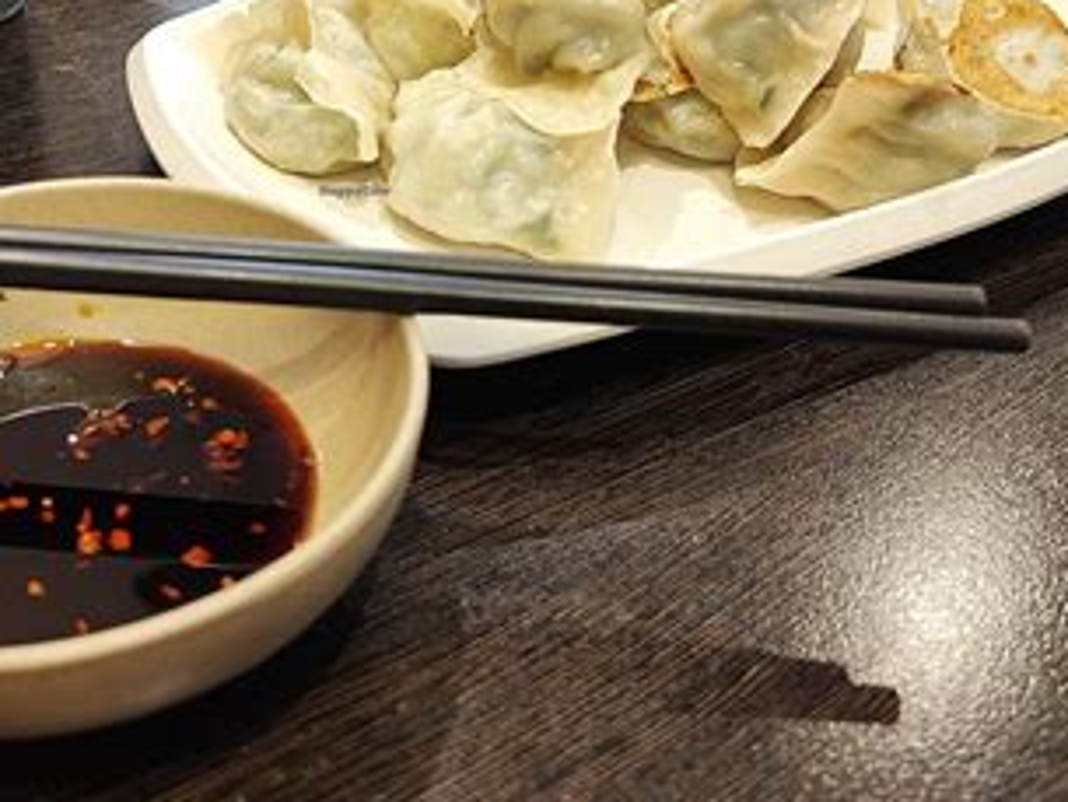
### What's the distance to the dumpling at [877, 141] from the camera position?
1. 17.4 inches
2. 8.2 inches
1

